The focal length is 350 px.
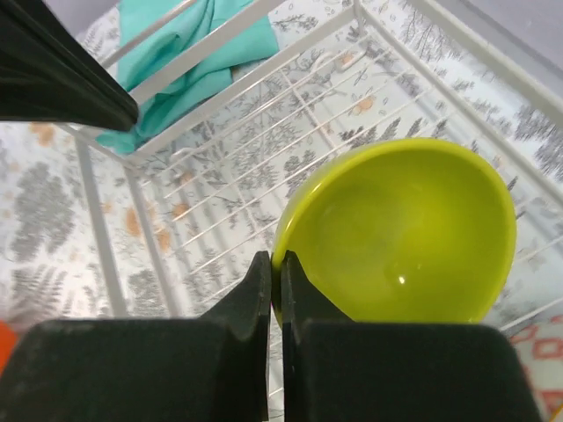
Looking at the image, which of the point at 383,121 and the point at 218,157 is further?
the point at 218,157

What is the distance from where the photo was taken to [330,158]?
0.316m

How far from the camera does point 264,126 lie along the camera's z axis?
0.354 meters

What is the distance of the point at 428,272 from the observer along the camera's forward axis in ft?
0.593

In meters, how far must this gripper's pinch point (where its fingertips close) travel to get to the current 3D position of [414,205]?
0.080

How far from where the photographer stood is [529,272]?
0.233 metres

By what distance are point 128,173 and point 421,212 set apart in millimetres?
304

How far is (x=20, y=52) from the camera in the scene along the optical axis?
13.3 cm

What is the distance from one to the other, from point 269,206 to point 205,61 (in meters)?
0.185

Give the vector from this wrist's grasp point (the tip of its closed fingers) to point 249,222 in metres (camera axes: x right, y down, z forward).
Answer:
(-0.029, -0.012, 0.175)

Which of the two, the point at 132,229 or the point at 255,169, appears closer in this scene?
the point at 255,169

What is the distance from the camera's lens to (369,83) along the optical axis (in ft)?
1.069

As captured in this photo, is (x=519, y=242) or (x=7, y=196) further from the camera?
(x=7, y=196)

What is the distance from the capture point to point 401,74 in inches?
12.42

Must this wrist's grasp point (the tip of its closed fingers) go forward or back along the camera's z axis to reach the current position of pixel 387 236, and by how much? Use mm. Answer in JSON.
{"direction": "forward", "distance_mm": 38}

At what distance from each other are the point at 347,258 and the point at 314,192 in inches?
2.95

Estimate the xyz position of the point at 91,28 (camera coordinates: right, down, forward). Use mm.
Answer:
(-298, -292, 536)

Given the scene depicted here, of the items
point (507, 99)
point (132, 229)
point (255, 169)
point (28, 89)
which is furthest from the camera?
point (132, 229)

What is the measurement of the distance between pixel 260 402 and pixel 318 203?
0.382ft

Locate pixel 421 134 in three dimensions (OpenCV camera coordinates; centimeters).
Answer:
(11.9, -6.8, 29.2)

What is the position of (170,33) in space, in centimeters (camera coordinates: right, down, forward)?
(-11.3, -18.4, 34.8)

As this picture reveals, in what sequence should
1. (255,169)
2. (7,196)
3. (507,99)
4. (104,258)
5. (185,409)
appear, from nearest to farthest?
(185,409) → (104,258) → (507,99) → (255,169) → (7,196)

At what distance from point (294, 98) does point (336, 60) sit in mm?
57

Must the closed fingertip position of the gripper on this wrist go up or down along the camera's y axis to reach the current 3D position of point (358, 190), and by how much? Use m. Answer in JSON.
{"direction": "up", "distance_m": 0.032}

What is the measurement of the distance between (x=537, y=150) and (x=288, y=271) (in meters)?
0.245

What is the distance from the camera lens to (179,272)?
33.4cm

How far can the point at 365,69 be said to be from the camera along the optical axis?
1.090ft
